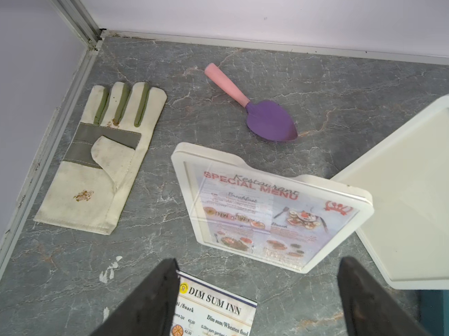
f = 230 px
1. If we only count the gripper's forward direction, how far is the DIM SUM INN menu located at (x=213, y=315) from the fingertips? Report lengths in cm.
Approx. 12.1 cm.
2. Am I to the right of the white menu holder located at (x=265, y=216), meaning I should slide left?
Nope.
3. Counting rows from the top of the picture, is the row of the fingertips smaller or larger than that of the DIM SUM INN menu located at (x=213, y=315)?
The row number is smaller for the fingertips.
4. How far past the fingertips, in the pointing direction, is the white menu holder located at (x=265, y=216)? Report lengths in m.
0.112 m.
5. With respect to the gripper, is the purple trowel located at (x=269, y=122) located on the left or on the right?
The purple trowel located at (x=269, y=122)? right.
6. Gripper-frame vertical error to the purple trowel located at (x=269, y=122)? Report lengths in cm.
Move the gripper 7.4 cm down.
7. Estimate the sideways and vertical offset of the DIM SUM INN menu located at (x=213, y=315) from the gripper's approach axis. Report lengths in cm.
It's 5.6 cm left and 26.0 cm down.
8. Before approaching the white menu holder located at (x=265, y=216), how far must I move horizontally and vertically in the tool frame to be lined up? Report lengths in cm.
Go 1.2 cm right and 7.9 cm down.
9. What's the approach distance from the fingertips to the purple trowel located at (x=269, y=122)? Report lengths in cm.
Looks like 33.6 cm.
